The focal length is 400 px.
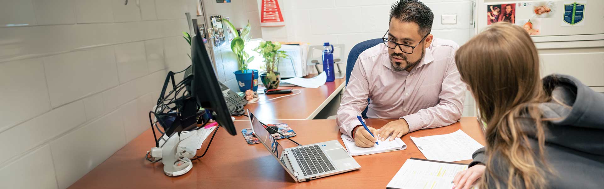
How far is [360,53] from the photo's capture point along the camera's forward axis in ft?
6.97

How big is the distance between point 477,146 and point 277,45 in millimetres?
1645

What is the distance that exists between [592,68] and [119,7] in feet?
9.77

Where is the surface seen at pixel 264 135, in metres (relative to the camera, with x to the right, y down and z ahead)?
(-0.12, 0.13, 1.31)

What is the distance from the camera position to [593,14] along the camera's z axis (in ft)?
8.77

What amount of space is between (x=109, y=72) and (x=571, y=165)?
5.08 feet

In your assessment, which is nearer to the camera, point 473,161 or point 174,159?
point 473,161

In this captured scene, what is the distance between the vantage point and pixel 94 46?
4.97 feet

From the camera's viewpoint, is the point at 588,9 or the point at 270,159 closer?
the point at 270,159

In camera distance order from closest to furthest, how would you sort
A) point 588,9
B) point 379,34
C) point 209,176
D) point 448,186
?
1. point 448,186
2. point 209,176
3. point 588,9
4. point 379,34

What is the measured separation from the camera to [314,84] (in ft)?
8.96

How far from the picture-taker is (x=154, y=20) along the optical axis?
6.15 ft

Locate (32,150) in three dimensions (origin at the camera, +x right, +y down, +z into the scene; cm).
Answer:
(-84, 18, 125)

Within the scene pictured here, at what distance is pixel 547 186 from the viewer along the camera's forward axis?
77cm

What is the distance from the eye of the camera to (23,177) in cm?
122

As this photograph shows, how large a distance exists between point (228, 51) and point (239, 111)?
640mm

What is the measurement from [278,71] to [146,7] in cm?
124

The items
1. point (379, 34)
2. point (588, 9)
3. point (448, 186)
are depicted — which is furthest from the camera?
point (379, 34)

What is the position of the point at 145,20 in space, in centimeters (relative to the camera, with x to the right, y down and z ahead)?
(-71, -34, 181)

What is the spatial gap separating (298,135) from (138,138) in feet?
2.38

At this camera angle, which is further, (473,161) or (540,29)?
(540,29)

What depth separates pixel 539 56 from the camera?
0.85 metres

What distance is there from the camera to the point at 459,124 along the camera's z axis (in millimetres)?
1659
